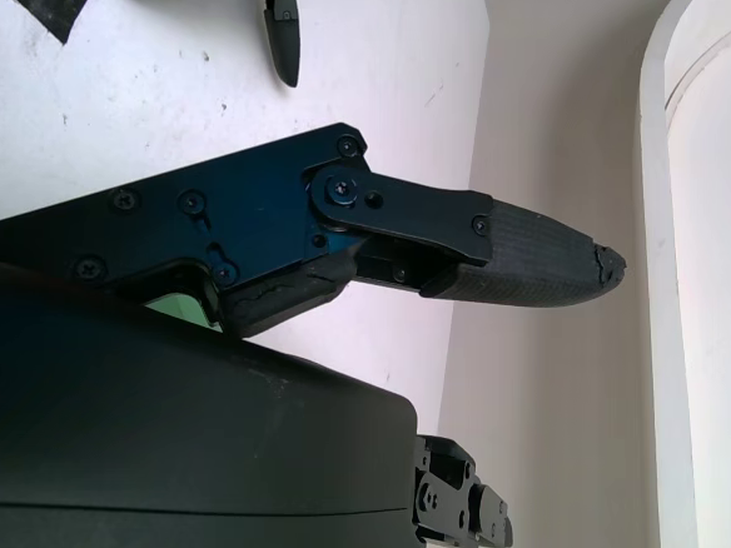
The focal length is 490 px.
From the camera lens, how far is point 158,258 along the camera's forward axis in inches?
3.03

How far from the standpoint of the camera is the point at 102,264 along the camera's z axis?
0.07m

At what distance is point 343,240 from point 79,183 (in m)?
0.16

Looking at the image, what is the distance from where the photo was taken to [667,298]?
2.198ft

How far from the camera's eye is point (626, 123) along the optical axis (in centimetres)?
101.2

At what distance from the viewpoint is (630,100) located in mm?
1024

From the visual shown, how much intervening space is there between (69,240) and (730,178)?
1.09m

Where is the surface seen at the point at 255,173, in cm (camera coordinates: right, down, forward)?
(-1.9, -1.8, 8.6)

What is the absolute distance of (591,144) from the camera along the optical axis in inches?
40.34

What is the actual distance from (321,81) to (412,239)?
0.32 meters

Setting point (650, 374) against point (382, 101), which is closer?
point (382, 101)

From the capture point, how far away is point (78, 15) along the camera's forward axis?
0.20 metres

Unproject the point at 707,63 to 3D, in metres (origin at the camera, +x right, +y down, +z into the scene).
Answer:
(0.702, -0.433, 0.990)

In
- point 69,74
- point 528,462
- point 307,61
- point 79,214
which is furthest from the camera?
point 528,462

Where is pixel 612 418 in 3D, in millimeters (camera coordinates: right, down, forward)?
(388, 227, 758)

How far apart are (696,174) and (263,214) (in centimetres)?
107.0

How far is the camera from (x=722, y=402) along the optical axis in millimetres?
752

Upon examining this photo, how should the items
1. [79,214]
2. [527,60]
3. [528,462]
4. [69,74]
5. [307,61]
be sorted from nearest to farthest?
1. [79,214]
2. [69,74]
3. [307,61]
4. [528,462]
5. [527,60]

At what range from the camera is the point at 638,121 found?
0.81 meters

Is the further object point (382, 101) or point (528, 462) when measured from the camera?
point (528, 462)

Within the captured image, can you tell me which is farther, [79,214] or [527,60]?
[527,60]

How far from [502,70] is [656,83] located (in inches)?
14.92

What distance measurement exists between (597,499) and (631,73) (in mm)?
866
